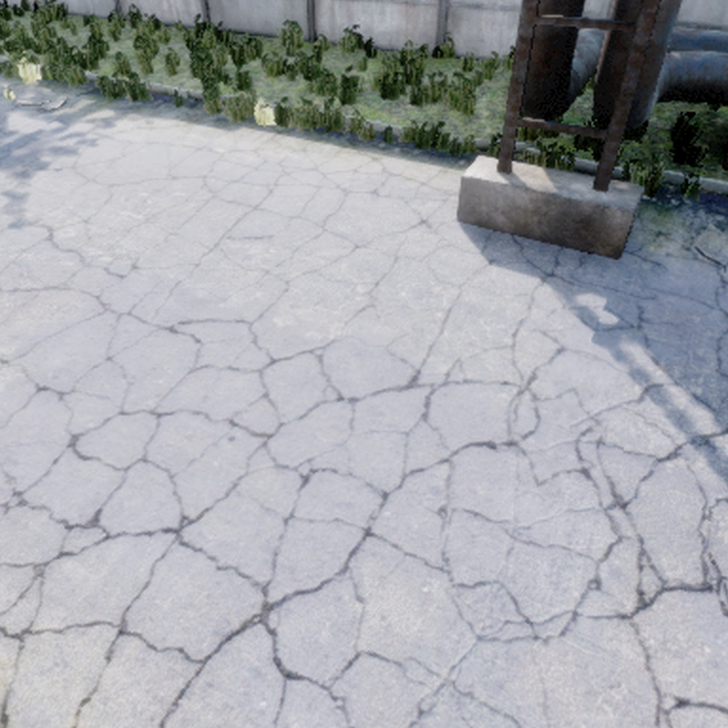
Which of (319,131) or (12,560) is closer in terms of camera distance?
(12,560)

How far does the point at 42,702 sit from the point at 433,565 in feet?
7.92

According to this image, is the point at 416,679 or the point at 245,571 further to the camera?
the point at 245,571

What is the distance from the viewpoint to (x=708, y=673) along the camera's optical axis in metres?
3.74

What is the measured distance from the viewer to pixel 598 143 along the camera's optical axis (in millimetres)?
7997

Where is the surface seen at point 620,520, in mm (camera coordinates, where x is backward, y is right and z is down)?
(-4388, 1683, 1008)

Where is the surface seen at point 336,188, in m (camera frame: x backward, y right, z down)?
(-7.72, -0.37, -2.31)

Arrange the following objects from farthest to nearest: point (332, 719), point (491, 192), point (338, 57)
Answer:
point (338, 57)
point (491, 192)
point (332, 719)

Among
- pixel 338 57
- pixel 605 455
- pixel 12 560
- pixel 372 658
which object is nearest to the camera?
pixel 372 658

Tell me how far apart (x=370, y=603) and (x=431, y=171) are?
5.84 m

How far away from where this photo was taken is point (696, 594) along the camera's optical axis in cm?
405

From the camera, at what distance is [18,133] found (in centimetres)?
918

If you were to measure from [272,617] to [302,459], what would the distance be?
1.17m

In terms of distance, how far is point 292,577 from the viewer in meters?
4.02

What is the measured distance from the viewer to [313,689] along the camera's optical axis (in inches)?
141

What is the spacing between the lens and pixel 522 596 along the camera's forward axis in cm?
400

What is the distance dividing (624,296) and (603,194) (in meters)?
1.11

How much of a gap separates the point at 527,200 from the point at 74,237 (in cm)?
524

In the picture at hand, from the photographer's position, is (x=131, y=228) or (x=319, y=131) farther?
(x=319, y=131)

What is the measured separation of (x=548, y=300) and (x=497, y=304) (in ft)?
1.63

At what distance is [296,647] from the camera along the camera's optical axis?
147 inches

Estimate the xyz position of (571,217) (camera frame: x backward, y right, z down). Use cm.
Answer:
(-645, 213, -156)

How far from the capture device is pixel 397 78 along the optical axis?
10.6 metres
